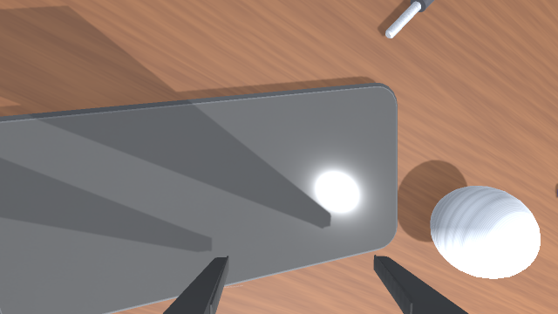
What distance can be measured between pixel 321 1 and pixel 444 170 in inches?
3.88

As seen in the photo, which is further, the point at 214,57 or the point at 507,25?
the point at 507,25

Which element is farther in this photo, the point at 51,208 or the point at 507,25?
the point at 507,25

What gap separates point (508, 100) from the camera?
0.145m

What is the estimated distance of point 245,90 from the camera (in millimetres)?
112

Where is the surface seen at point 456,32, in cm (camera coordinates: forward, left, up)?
(13.0, -8.0, 5.6)

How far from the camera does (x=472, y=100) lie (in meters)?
0.139

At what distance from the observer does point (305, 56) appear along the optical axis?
11.5 cm

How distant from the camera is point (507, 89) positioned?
143 mm

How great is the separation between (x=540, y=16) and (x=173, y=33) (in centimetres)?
17.0

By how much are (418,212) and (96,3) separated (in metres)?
0.159

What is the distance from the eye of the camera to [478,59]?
136mm

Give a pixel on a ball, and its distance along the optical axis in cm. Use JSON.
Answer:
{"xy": [485, 232], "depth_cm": 11.2}

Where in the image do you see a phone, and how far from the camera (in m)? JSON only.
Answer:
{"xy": [190, 194], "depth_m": 0.106}

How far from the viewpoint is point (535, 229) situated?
11.3cm

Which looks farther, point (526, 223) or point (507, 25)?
point (507, 25)

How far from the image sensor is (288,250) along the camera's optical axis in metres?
0.120

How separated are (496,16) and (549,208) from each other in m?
0.115

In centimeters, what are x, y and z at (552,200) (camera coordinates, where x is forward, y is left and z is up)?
(16.6, -15.7, -2.5)
